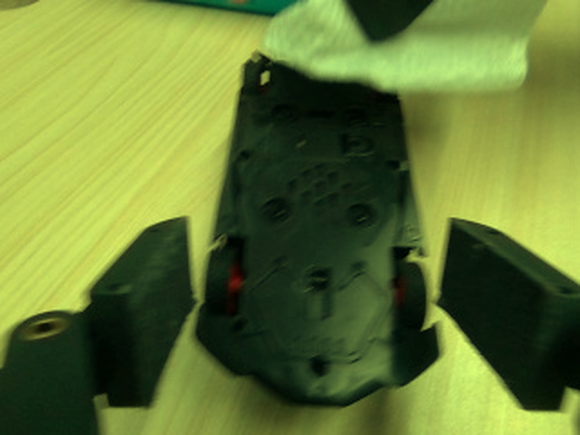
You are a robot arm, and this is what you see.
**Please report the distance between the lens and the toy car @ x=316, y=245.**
9.7 cm

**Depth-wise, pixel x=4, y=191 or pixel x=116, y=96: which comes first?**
pixel x=4, y=191

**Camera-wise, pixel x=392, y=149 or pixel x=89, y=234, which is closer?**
pixel x=392, y=149

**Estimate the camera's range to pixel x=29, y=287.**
15.1 cm

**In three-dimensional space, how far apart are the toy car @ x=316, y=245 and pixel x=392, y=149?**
4.5 cm

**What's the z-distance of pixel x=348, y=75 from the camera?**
13.5 cm

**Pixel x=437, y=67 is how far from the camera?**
13.6 cm

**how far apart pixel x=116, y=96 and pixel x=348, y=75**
15.2 cm

